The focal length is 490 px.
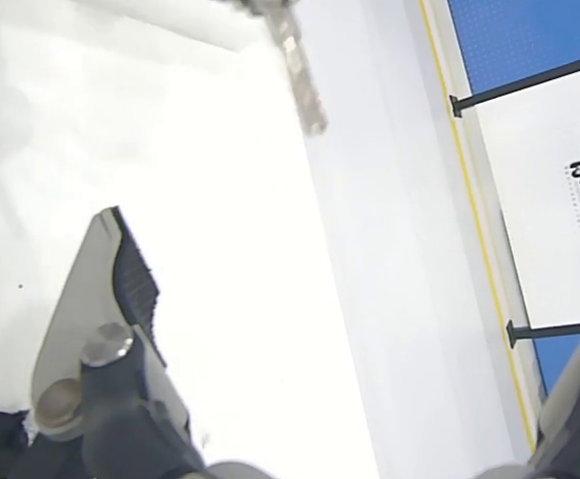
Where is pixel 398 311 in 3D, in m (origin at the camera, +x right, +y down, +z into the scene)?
(0.389, 0.274, 1.872)

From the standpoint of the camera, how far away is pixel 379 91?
2081 millimetres

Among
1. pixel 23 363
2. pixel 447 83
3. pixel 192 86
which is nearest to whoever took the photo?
pixel 23 363

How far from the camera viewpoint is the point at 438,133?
2.515m

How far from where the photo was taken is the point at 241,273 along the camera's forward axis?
15.37 inches

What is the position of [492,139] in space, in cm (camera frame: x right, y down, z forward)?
(116.7, -59.2, 275.5)

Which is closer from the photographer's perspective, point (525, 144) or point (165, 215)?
point (165, 215)

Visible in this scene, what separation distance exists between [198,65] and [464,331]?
2.189 metres

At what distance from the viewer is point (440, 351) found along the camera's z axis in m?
2.091

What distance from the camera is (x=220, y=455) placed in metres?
0.354

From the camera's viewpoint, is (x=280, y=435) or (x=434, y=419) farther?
(x=434, y=419)

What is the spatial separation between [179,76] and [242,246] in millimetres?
135

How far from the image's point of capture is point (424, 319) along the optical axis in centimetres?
202.8

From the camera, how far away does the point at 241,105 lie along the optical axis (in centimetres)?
41.5

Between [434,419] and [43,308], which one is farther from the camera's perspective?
[434,419]

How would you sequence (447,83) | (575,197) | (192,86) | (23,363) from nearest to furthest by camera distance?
1. (23,363)
2. (192,86)
3. (575,197)
4. (447,83)

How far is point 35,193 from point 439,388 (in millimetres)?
1977

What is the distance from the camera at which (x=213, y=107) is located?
0.391 meters

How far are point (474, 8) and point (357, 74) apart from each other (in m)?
1.272

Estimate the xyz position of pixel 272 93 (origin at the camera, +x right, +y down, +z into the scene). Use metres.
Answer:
(-0.022, -0.134, 0.448)

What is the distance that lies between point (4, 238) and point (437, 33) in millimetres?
3004

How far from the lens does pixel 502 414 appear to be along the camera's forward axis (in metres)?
2.487
